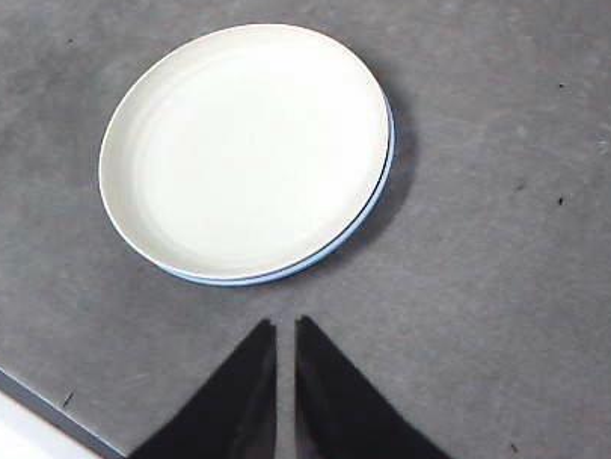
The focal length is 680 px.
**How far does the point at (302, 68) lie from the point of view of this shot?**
49.1 cm.

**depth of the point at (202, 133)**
That's 49.6 cm.

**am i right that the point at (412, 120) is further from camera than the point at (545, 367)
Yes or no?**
yes

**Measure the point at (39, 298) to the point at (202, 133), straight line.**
16.3 cm or so.

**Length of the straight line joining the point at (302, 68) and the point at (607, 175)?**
Just about 21.5 cm.

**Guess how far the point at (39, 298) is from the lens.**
It's about 47.7 cm away.

